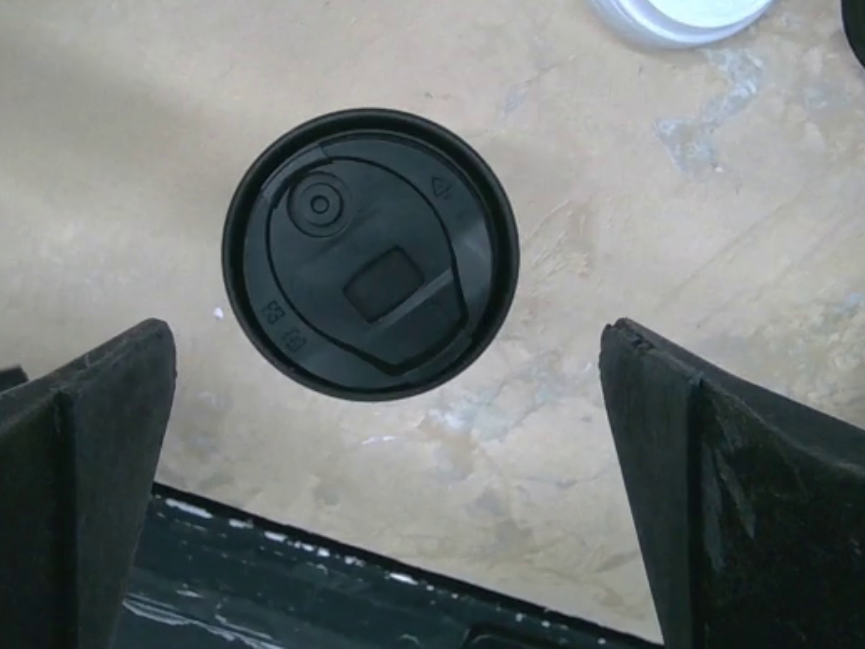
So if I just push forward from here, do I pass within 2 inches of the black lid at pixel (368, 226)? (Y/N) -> Y
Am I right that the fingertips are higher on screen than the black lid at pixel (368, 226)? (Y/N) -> N.
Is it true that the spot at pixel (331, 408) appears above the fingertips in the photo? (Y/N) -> N.
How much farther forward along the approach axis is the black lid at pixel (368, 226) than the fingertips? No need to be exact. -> Still 5 centimeters.
